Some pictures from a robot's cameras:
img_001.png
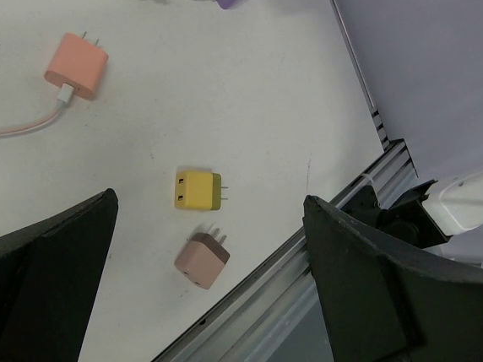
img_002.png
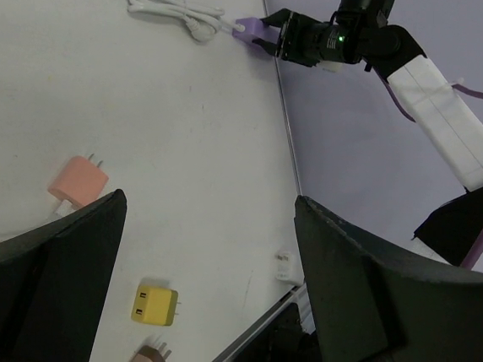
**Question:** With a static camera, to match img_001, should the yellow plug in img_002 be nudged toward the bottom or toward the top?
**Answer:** toward the top

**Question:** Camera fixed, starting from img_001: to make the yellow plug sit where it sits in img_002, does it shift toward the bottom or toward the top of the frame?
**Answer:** toward the bottom

